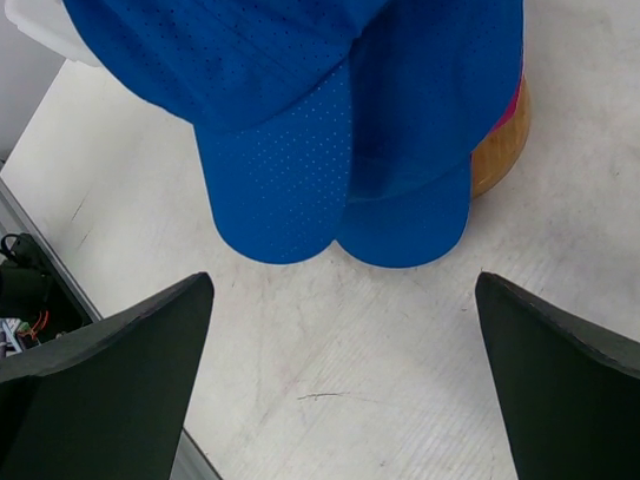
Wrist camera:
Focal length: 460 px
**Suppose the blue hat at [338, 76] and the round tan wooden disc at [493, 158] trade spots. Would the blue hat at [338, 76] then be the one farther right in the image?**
Yes

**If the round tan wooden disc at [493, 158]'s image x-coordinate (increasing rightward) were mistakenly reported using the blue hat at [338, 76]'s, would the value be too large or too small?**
Too small

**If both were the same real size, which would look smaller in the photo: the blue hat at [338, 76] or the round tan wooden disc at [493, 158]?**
The round tan wooden disc

